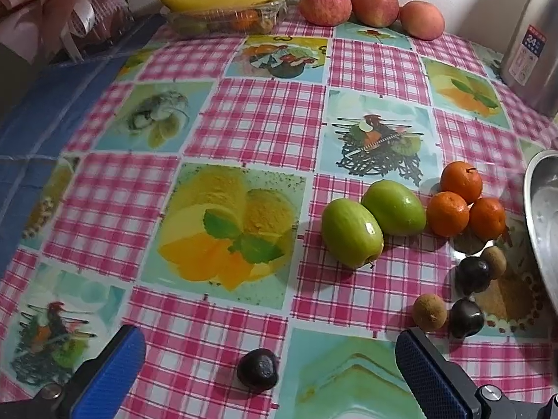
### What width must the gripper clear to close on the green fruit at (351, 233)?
0.038m.

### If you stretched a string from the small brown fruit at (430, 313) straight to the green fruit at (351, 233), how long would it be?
0.078m.

